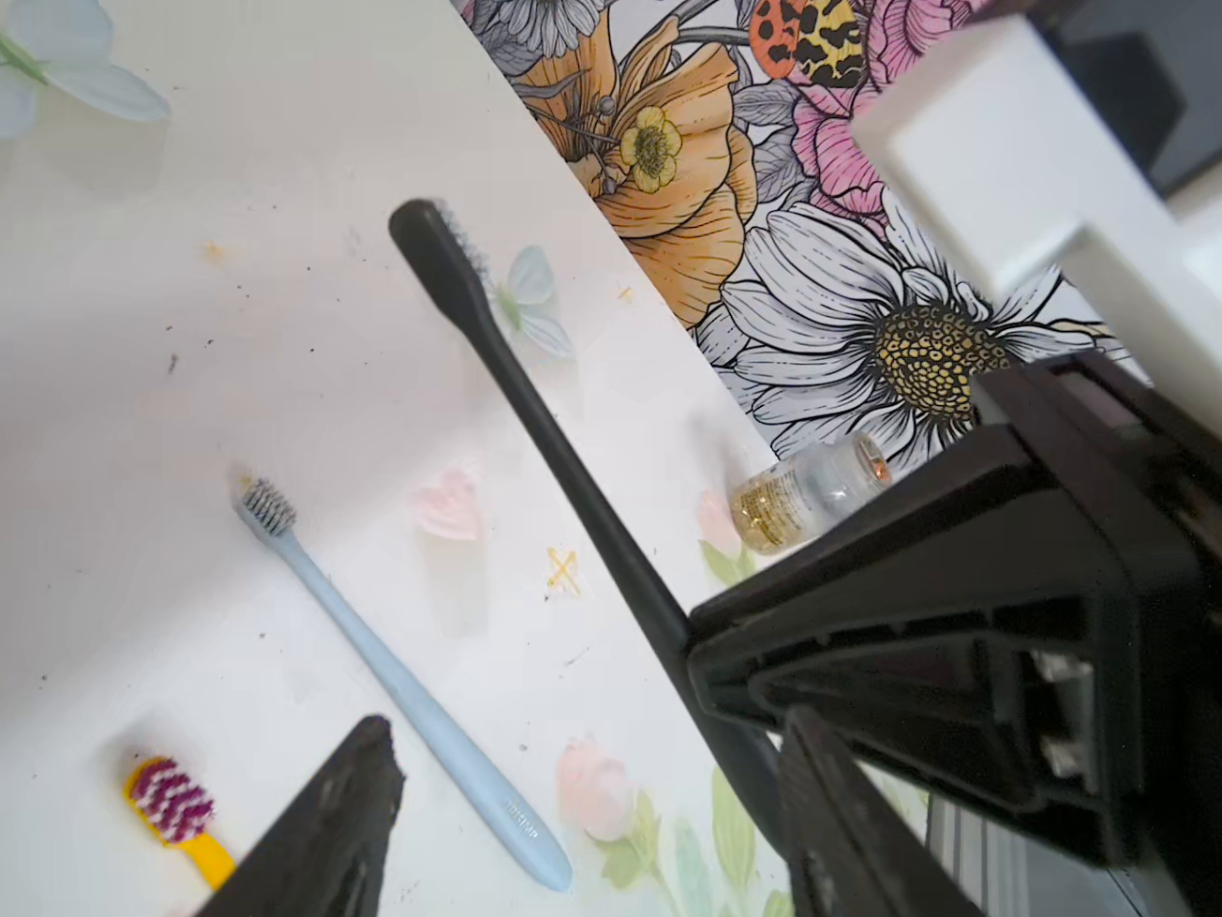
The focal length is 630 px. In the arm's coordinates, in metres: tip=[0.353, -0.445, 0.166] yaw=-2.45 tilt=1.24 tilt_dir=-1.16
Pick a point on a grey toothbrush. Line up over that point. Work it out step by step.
Grey toothbrush: at (266, 512)
Where the gripper would land: (261, 842)
Error right in the image ≈ -0.029 m
Error up in the image ≈ 0.095 m
Image right, in the arm's axes = (cos(yaw), sin(yaw)) = (cos(-2.45), sin(-2.45)) = (-0.770, -0.638)
Image up, in the arm's axes = (-sin(yaw), cos(yaw)) = (0.638, -0.770)
Move = error right × image right + error up × image up = -0.029 × (-0.770, -0.638) + 0.095 × (0.638, -0.770) = (0.083, -0.055) m
Goal = tip + move = (0.353, -0.445) + (0.083, -0.055) = (0.436, -0.500) m
Length of the move = √(0.083² + (-0.055)²) = 0.100 m
Already lined up (within 0.02 m)? 0.100 ≥ 0.02, so no
